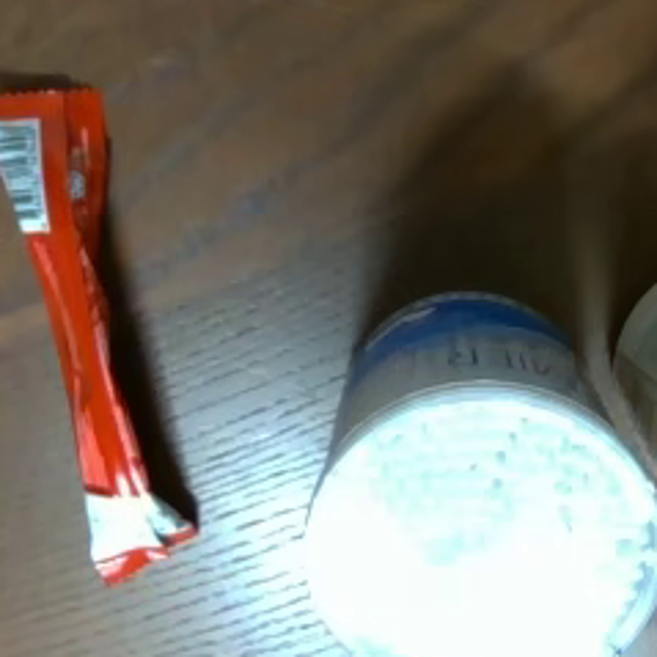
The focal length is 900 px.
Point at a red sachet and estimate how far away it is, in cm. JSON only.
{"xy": [42, 125], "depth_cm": 24.9}
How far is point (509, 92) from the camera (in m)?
0.246
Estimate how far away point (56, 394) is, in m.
0.286
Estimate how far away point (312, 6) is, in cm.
24.4
